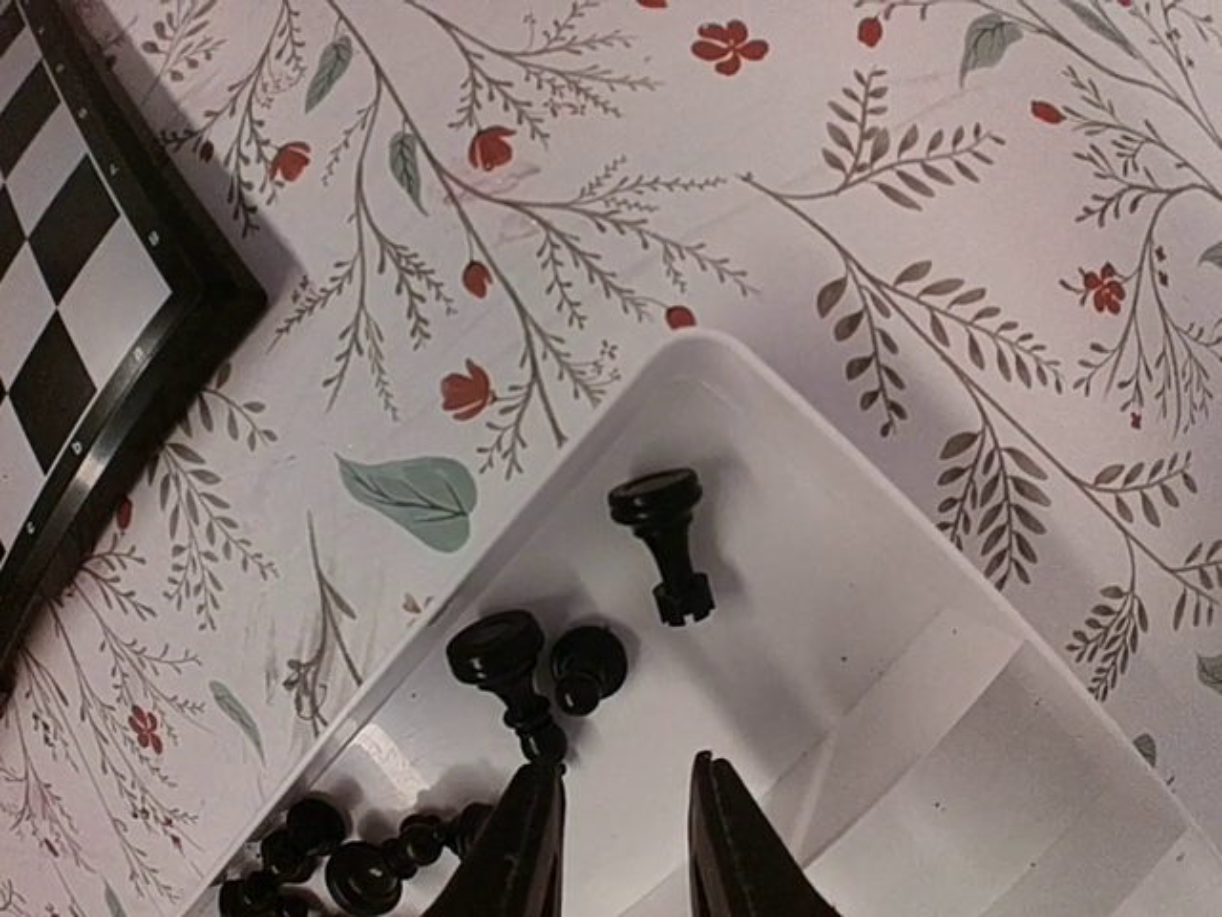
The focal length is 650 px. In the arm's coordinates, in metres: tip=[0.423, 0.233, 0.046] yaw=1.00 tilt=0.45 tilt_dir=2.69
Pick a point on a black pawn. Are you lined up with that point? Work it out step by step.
Black pawn: pixel (587, 658)
Where the gripper would land: (632, 705)
Gap right in the image ~ -0.008 m
Gap up in the image ~ 0.013 m
Image right, in the arm's axes = (cos(yaw), sin(yaw)) = (cos(1.00), sin(1.00)) = (0.540, 0.841)
Image up, in the arm's axes = (-sin(yaw), cos(yaw)) = (-0.841, 0.540)
Move = gap right * image right + gap up * image up = -0.008 * (0.540, 0.841) + 0.013 * (-0.841, 0.540) = (-0.015, 0.000) m
Goal = tip + move = (0.423, 0.233) + (-0.015, 0.000) = (0.408, 0.233) m
Length of the move = sqrt((-0.015)**2 + 0.000**2) = 0.015 m
Lined up (within 0.02 m)? 0.015 < 0.02, so yes
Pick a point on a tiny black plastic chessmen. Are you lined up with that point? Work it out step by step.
Tiny black plastic chessmen: pixel (655, 505)
Where the gripper would land: (632, 705)
Gap right in the image ~ 0.006 m
Gap up in the image ~ 0.043 m
Image right, in the arm's axes = (cos(yaw), sin(yaw)) = (cos(1.00), sin(1.00)) = (0.540, 0.841)
Image up, in the arm's axes = (-sin(yaw), cos(yaw)) = (-0.841, 0.540)
Move = gap right * image right + gap up * image up = 0.006 * (0.540, 0.841) + 0.043 * (-0.841, 0.540) = (-0.033, 0.028) m
Goal = tip + move = (0.423, 0.233) + (-0.033, 0.028) = (0.390, 0.261) m
Length of the move = sqrt((-0.033)**2 + 0.028**2) = 0.043 m
Lined up (within 0.02 m)? 0.043 >= 0.02, so no
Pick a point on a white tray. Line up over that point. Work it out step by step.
White tray: pixel (986, 730)
Where the gripper would land: (632, 705)
Gap right in the image ~ 0.082 m
Gap up in the image ~ -0.014 m
Image right, in the arm's axes = (cos(yaw), sin(yaw)) = (cos(1.00), sin(1.00)) = (0.540, 0.841)
Image up, in the arm's axes = (-sin(yaw), cos(yaw)) = (-0.841, 0.540)
Move = gap right * image right + gap up * image up = 0.082 * (0.540, 0.841) + (-0.014) * (-0.841, 0.540) = (0.056, 0.061) m
Goal = tip + move = (0.423, 0.233) + (0.056, 0.061) = (0.479, 0.294) m
Length of the move = sqrt(0.056**2 + 0.061**2) = 0.083 m
Lined up already (within 0.02 m)? 0.083 >= 0.02, so no
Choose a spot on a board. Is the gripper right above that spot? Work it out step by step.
Board: pixel (128, 297)
Where the gripper would land: (632, 705)
Gap right in the image ~ -0.116 m
Gap up in the image ~ 0.093 m
Image right, in the arm's axes = (cos(yaw), sin(yaw)) = (cos(1.00), sin(1.00)) = (0.540, 0.841)
Image up, in the arm's axes = (-sin(yaw), cos(yaw)) = (-0.841, 0.540)
Move = gap right * image right + gap up * image up = -0.116 * (0.540, 0.841) + 0.093 * (-0.841, 0.540) = (-0.141, -0.047) m
Goal = tip + move = (0.423, 0.233) + (-0.141, -0.047) = (0.282, 0.186) m
Length of the move = sqrt((-0.141)**2 + (-0.047)**2) = 0.149 m
Lined up (within 0.02 m)? 0.149 >= 0.02, so no
